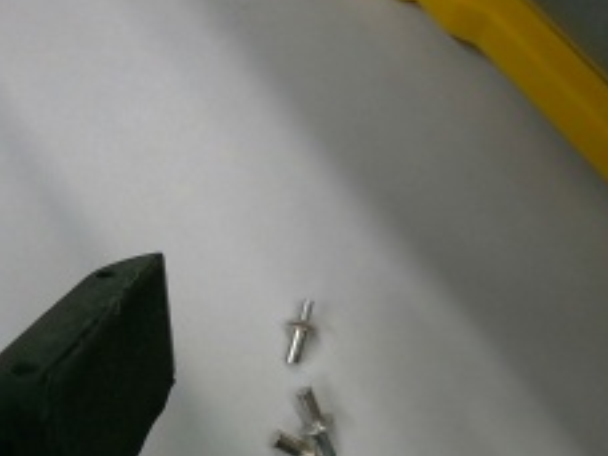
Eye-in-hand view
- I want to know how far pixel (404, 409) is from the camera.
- 14.6cm from the camera.
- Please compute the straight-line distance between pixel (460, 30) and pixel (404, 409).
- I'd say 11.0cm.
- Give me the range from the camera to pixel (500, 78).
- It's 17.7cm away.
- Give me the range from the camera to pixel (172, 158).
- It's 17.3cm away.
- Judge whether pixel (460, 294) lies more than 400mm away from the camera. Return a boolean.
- false
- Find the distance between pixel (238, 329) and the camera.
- The depth is 15.5cm.
